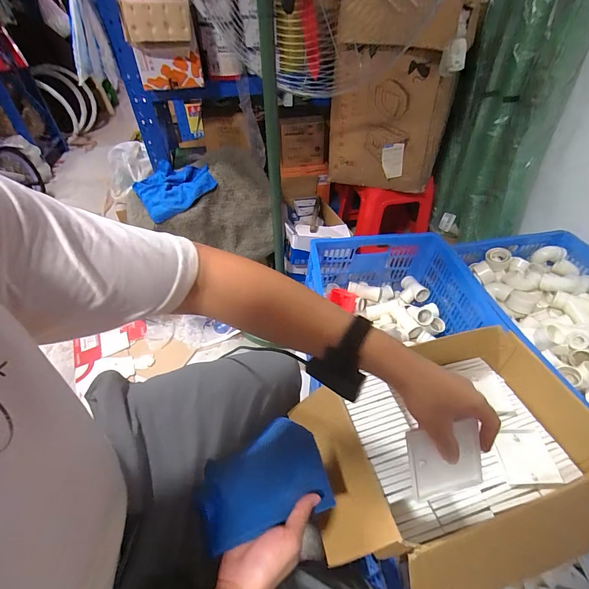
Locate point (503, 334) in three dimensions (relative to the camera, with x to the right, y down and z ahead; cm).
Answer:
(39.3, 7.5, 60.5)

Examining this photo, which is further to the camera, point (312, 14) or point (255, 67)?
point (255, 67)

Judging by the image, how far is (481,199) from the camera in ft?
4.099

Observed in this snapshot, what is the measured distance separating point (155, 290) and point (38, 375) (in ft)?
0.353

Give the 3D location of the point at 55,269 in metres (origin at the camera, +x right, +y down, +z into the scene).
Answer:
(-0.174, -0.018, 0.234)

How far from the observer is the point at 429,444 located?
355 millimetres

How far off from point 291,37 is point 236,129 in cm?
57.1

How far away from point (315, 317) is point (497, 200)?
46.56 inches

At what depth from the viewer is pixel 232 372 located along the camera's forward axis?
565 millimetres

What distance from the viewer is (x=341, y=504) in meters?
0.447

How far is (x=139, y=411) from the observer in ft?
1.537

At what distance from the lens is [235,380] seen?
54.9 centimetres

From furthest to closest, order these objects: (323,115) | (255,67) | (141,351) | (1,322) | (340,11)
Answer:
(323,115) > (141,351) > (255,67) > (340,11) > (1,322)

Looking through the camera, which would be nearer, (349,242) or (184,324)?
(349,242)

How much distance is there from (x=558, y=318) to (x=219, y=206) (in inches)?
44.98

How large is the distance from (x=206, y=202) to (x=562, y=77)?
114.1cm

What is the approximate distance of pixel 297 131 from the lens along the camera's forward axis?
1383 mm

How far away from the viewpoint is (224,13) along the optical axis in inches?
34.39

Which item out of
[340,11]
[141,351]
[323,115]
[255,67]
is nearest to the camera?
[340,11]

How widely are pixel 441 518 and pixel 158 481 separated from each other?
403 millimetres

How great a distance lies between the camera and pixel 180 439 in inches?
17.62

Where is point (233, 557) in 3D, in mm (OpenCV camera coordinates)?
(-65, 276, 339)

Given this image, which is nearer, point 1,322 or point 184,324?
point 1,322
